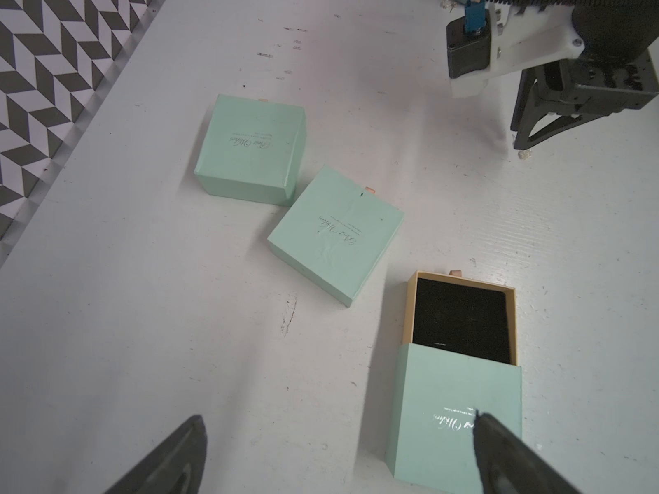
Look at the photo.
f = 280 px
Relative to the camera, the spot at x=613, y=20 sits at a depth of 19.3 centimetres.
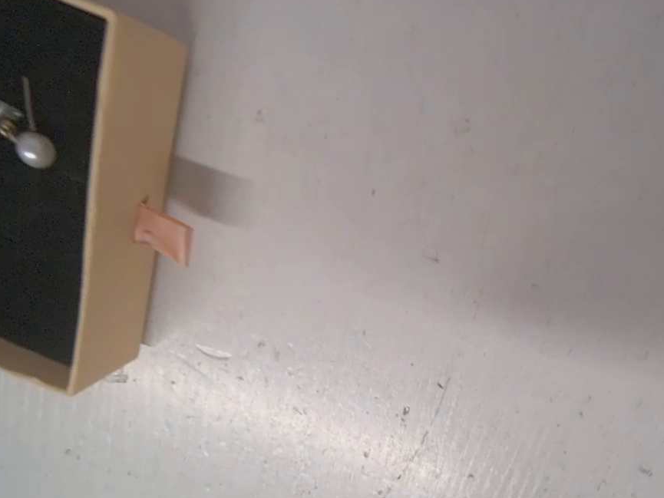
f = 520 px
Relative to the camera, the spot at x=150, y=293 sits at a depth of 16.5 centimetres.
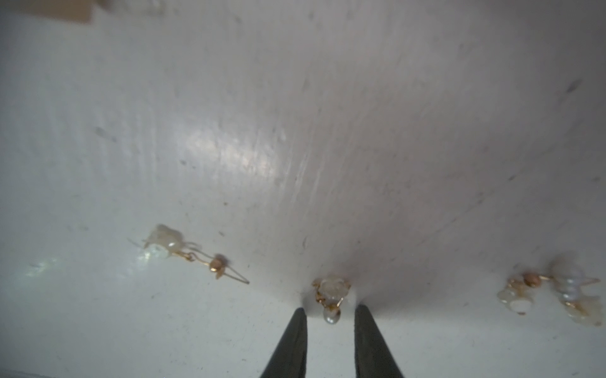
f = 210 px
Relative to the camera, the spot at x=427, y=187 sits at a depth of 6.4 centimetres.
